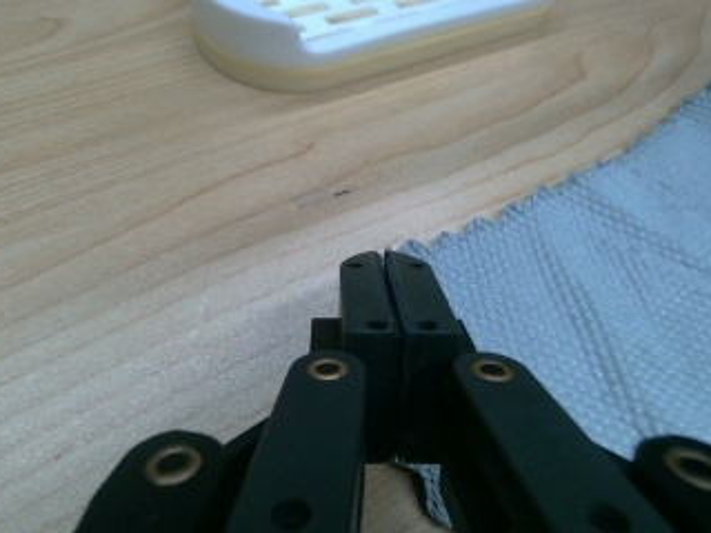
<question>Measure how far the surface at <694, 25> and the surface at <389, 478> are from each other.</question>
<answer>28.0 cm</answer>
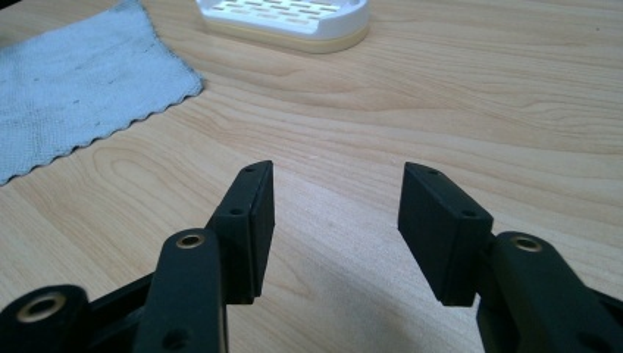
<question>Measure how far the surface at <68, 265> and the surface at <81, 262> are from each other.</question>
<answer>0.7 cm</answer>
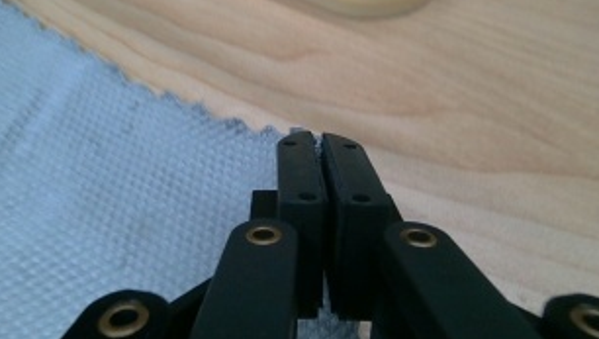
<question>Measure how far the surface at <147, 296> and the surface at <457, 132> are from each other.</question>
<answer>11.3 cm</answer>
